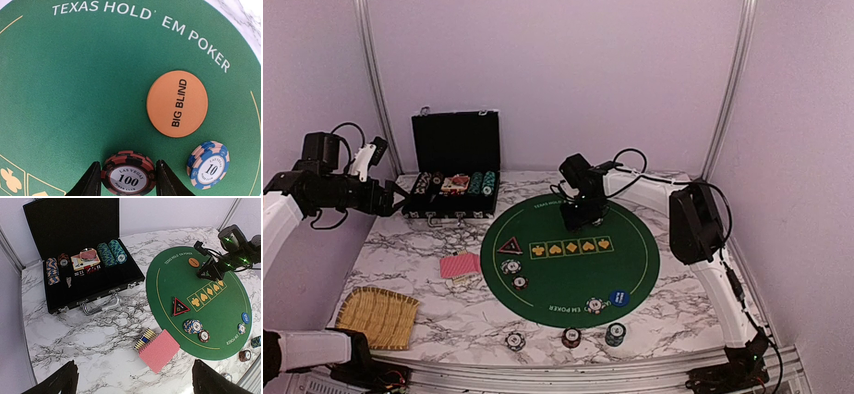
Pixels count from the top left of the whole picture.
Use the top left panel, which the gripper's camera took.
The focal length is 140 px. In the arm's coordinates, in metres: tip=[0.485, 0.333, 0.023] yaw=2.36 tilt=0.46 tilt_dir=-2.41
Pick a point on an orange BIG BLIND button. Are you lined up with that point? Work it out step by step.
Orange BIG BLIND button: pixel (177, 103)
Going straight down, the gripper lands at: (128, 168)
Gap right in the image ≈ 0.036 m
Gap up in the image ≈ 0.047 m
Image right, in the arm's axes = (cos(yaw), sin(yaw)) = (cos(2.36), sin(2.36)) = (-0.710, 0.704)
Image up, in the arm's axes = (-sin(yaw), cos(yaw)) = (-0.704, -0.710)
Move = gap right * image right + gap up * image up = 0.036 * (-0.710, 0.704) + 0.047 * (-0.704, -0.710) = (-0.059, -0.008) m
Target = tip + move = (0.485, 0.333) + (-0.059, -0.008) = (0.426, 0.325) m
Distance to move = sqrt((-0.059)^2 + (-0.008)^2) = 0.060 m
Lined up (within 0.02 m)? 0.060 >= 0.02, so no
